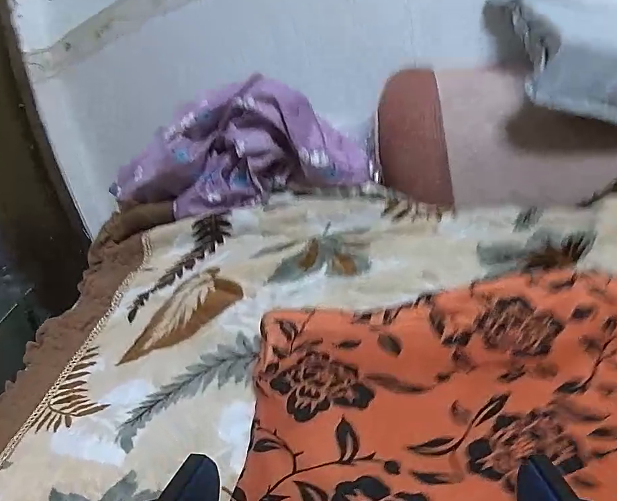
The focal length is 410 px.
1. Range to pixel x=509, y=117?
roughly 530 millimetres
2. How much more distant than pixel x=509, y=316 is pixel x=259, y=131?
roughly 260 millimetres
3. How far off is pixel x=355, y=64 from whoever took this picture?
roughly 800 millimetres
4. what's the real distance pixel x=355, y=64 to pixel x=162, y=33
roughly 463 millimetres
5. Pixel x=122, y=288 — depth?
roughly 579 millimetres
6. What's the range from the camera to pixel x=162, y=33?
roughly 847 millimetres
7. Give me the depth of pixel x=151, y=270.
roughly 604 millimetres
